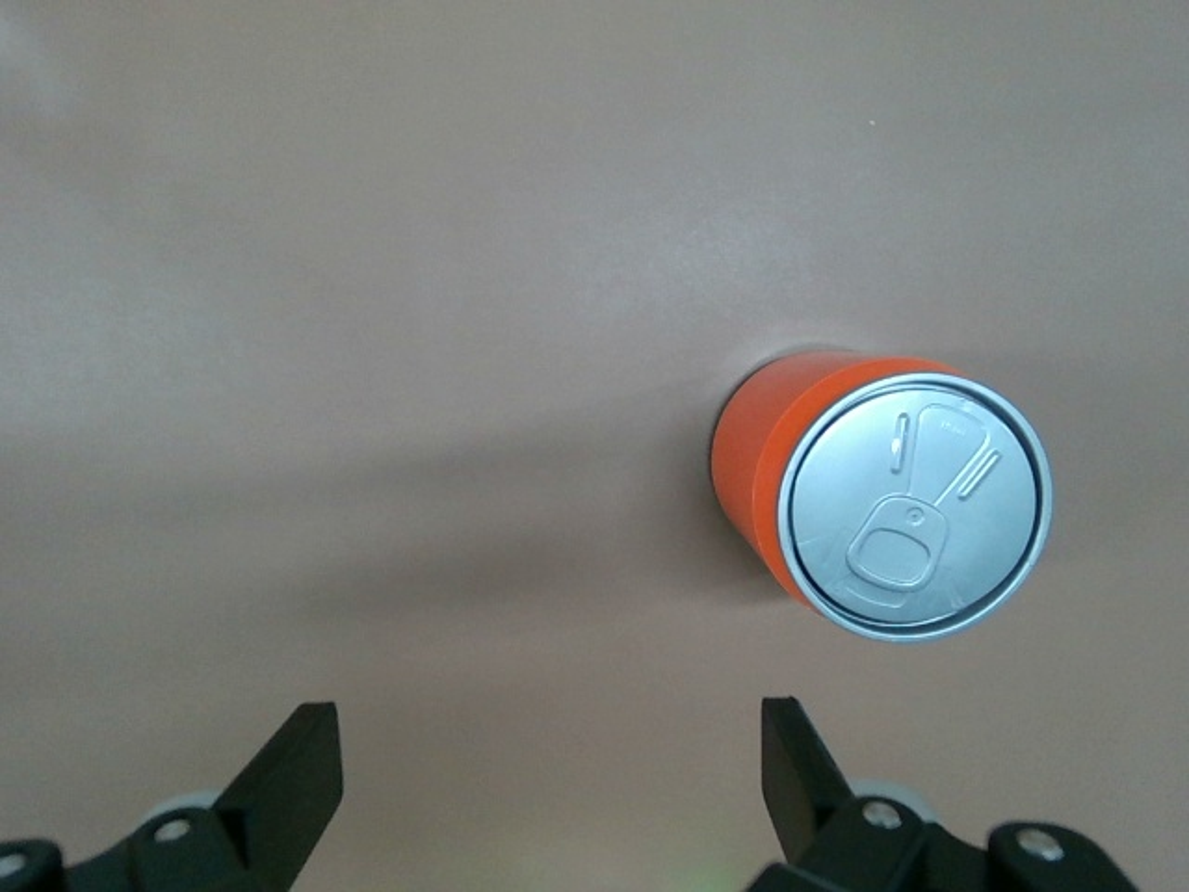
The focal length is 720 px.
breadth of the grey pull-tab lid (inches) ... 6.4
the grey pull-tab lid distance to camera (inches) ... 16.9
